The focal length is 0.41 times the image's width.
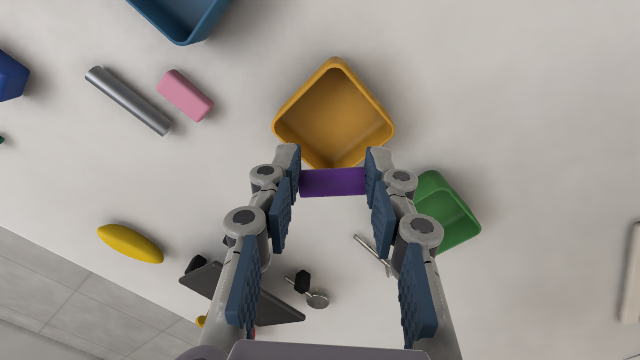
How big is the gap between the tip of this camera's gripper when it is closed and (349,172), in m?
0.01

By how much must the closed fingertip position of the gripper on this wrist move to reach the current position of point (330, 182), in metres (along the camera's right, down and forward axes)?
(-0.001, 0.001, 0.006)

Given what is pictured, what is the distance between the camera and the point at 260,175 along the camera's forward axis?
4.72 inches

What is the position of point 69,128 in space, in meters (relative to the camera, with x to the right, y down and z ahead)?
(-0.244, -0.050, 0.265)

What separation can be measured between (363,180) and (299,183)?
34mm

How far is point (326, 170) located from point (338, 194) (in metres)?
0.01

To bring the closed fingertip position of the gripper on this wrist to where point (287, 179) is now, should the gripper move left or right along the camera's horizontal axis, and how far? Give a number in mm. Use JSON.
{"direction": "left", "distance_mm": 21}

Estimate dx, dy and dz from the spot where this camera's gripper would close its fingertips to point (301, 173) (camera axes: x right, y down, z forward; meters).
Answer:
(-0.017, -0.004, 0.010)

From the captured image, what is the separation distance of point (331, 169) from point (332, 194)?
14mm

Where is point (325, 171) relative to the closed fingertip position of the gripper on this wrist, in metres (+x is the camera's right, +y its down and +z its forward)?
(-0.003, -0.005, 0.009)

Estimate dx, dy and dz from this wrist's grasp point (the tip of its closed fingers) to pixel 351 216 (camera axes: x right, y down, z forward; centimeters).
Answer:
(2.9, 4.1, 16.7)

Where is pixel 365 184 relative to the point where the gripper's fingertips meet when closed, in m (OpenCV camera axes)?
(0.018, 0.002, 0.005)

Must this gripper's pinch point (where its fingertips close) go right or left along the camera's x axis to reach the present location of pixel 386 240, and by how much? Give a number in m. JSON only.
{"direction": "right", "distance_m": 0.019}

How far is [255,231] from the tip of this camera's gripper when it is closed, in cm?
5.8

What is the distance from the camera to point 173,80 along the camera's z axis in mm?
221

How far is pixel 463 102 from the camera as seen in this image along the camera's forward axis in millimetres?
231

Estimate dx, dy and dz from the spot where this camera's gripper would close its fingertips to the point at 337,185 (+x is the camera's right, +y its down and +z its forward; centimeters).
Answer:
(0.3, 0.3, 0.6)

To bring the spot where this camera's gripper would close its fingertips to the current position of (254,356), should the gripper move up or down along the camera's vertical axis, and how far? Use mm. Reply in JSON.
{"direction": "down", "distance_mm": 33}

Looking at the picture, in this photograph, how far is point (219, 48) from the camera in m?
0.22

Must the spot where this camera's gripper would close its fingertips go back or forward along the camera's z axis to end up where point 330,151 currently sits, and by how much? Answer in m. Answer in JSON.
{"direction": "forward", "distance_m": 0.119}
